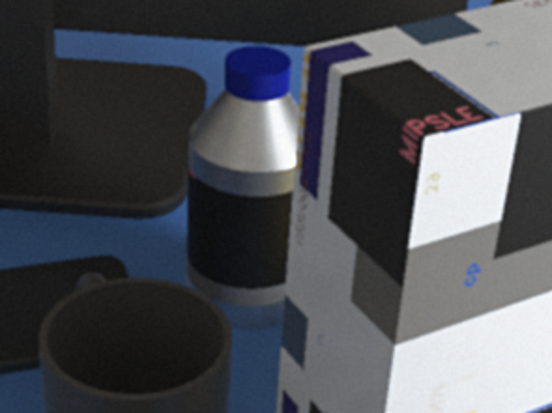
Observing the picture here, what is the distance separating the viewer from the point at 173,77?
81.6cm

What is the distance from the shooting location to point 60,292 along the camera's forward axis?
62.5 centimetres

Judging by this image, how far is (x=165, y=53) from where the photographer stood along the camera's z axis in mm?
866

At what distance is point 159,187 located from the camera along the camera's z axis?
2.317 ft

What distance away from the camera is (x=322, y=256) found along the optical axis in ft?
1.34

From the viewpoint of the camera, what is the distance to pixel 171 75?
0.82 m

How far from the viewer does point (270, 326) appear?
2.046 feet
